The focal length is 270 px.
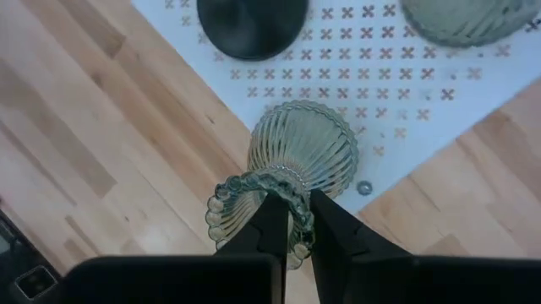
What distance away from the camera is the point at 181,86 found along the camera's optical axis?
36.0 cm

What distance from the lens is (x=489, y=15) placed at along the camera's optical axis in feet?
0.402

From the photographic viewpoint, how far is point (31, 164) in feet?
1.480

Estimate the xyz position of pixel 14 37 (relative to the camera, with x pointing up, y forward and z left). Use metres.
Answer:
(0.174, 0.409, 0.383)

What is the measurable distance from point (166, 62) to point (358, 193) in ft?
0.993

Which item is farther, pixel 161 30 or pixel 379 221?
pixel 379 221

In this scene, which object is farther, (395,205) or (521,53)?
(395,205)

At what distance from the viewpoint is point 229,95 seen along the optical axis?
0.184m

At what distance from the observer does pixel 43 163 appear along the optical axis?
44.5 cm

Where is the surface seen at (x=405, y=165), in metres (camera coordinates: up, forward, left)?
(-0.007, 0.166, -0.081)

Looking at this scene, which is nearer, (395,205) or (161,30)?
(161,30)

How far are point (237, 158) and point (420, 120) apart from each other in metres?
0.242

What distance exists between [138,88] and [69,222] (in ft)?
0.884

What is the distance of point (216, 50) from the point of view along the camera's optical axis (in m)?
0.180

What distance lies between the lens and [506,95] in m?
0.146

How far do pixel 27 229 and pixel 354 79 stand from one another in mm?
606

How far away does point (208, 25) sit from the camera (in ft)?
0.554

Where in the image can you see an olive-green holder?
[297,152]
